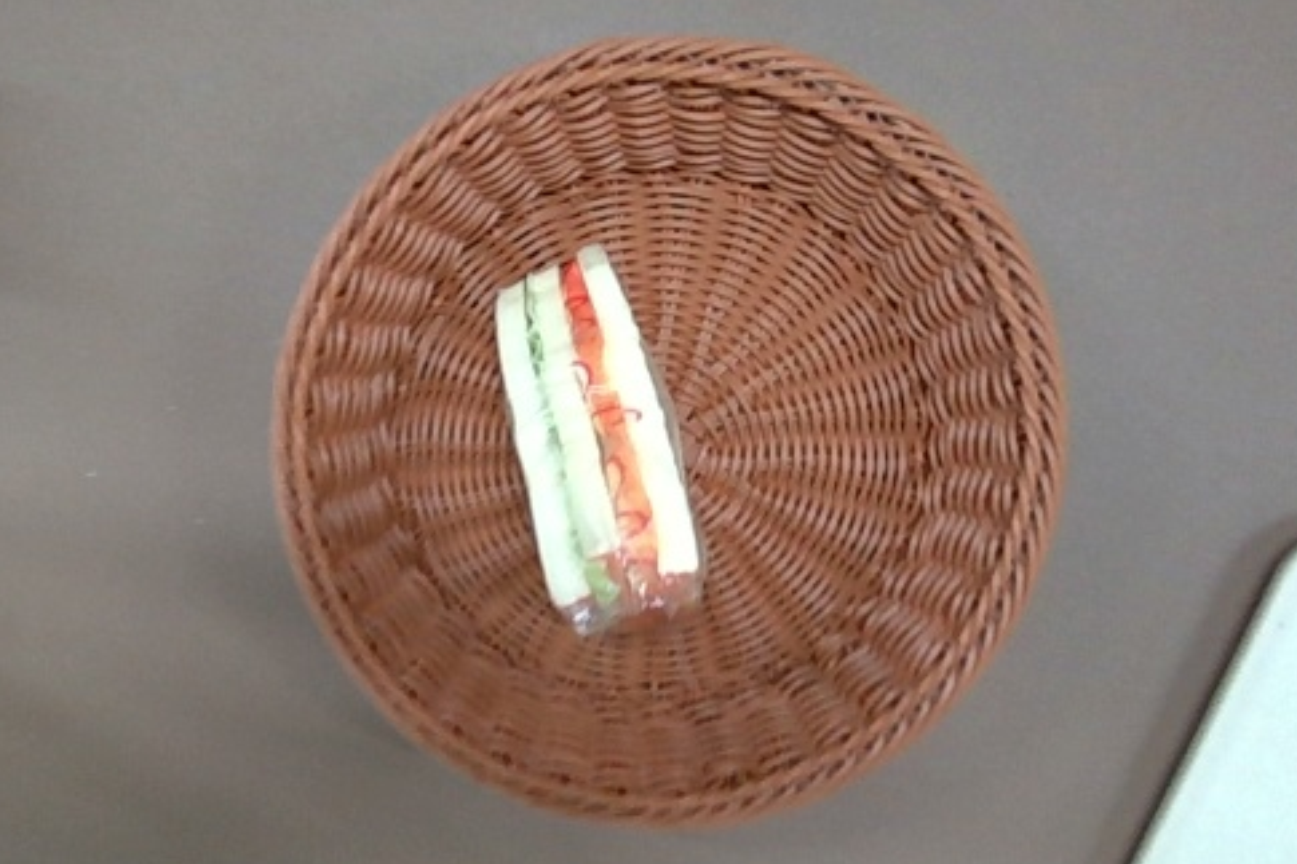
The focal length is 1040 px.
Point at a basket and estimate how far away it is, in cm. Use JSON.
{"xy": [849, 555], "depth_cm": 42.5}
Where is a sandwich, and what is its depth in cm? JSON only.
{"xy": [592, 469], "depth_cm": 33.2}
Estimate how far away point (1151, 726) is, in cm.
44.3
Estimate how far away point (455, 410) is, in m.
0.429
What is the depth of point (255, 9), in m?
0.422
